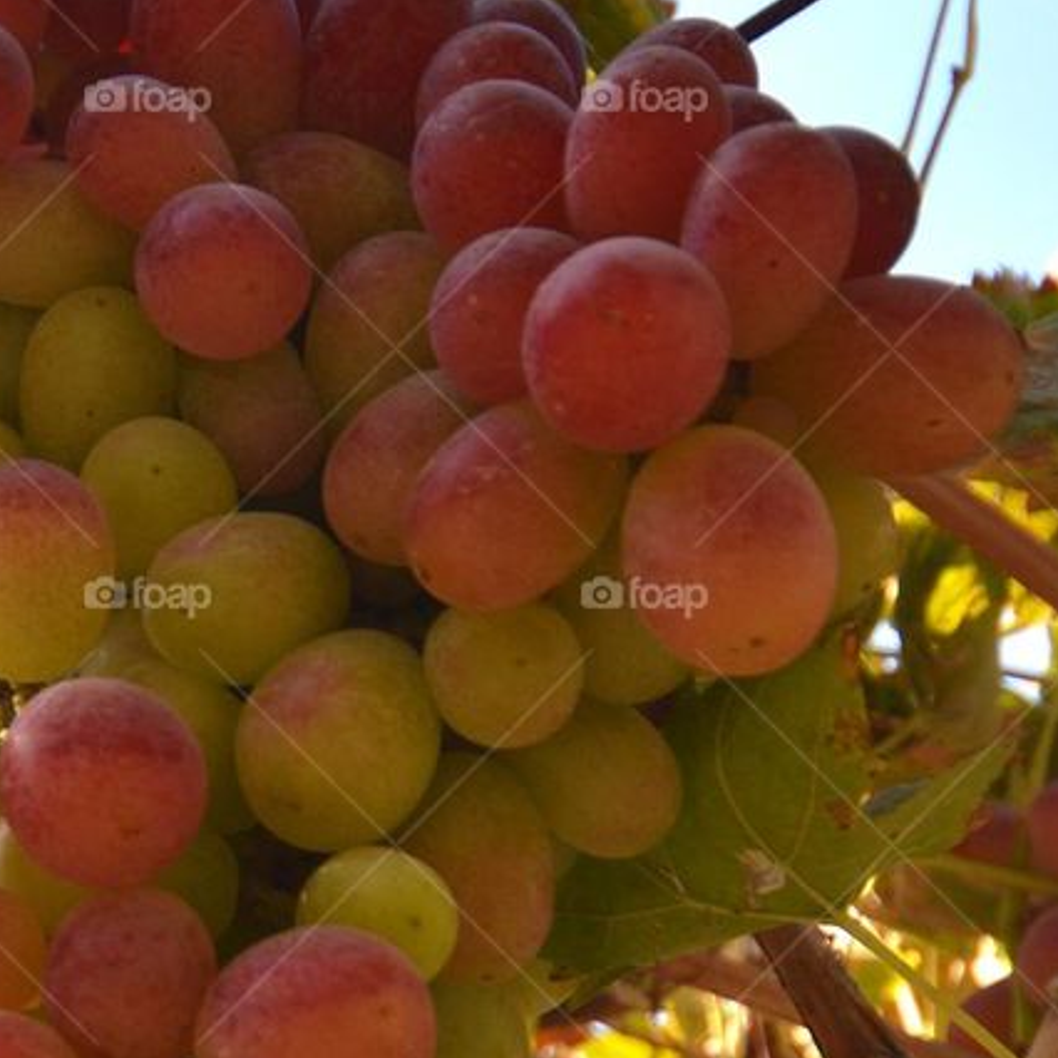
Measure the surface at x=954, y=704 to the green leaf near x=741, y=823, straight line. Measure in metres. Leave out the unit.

0.188

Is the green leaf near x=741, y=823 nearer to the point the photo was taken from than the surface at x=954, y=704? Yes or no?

yes

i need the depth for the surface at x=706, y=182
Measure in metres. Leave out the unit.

0.282

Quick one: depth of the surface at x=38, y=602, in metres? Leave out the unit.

0.283

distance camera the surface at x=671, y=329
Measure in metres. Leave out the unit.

0.271

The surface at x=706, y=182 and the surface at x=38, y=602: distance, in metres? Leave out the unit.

0.076

